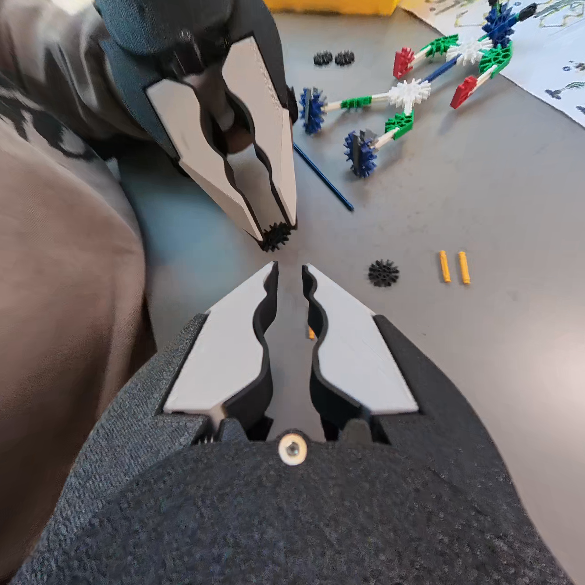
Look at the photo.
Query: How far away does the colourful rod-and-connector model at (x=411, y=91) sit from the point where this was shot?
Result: It's about 23.8 centimetres away.
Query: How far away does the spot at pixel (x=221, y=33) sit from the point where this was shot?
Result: It's about 13.8 centimetres away.
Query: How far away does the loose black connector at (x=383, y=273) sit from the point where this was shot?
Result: It's about 19.1 centimetres away.
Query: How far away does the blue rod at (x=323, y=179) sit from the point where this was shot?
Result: It's about 23.4 centimetres away.
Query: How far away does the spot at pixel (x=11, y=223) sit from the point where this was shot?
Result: It's about 15.0 centimetres away.
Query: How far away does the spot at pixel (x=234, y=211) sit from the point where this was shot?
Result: It's about 15.0 centimetres away.
